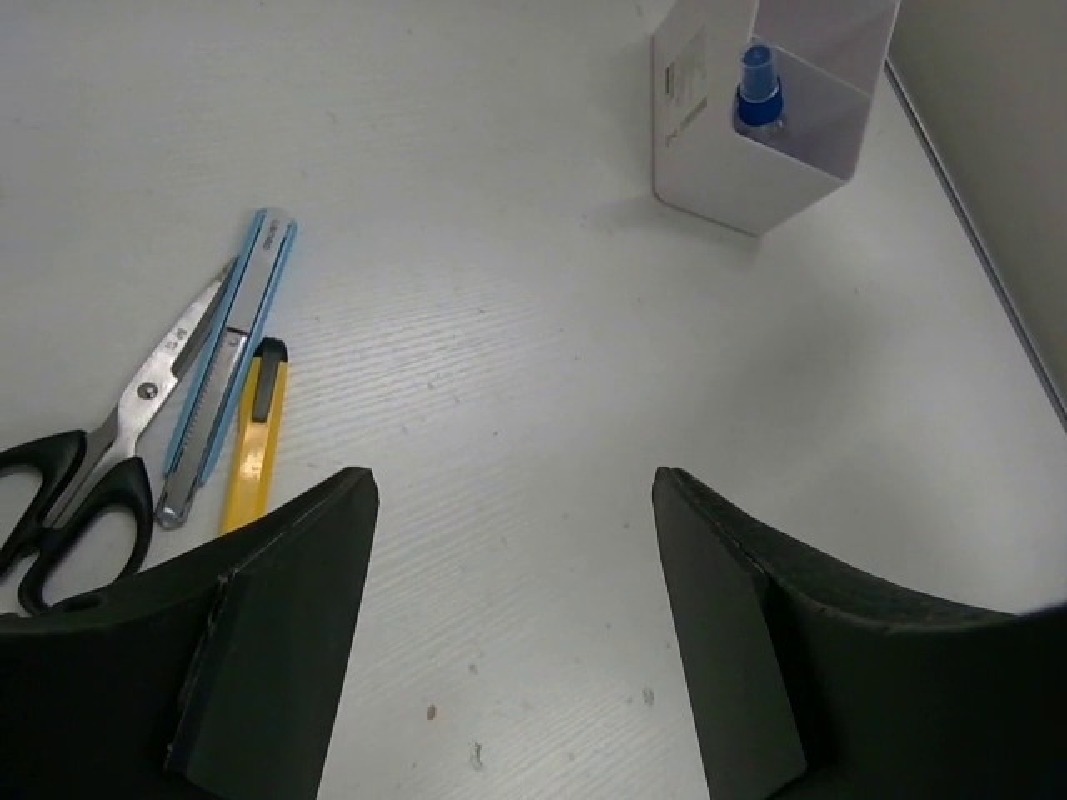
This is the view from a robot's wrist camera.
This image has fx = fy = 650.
If x were measured leftward from the right edge, which of the black-handled scissors and the image centre would have the higher x, the object or the centre?
the object
From the camera's view, which side of the blue-capped bottle @ (x=761, y=100) faces away from the black-handled scissors, left or right, so a sideways reach there won't hit the black-handled scissors?
right
Compared with the left side of the image, does the right side show less or more of the blue-capped bottle @ (x=761, y=100)?
more
If the photo is cropped starting at the lower edge, would the black-handled scissors be removed before the blue-capped bottle @ (x=761, y=100)?
yes
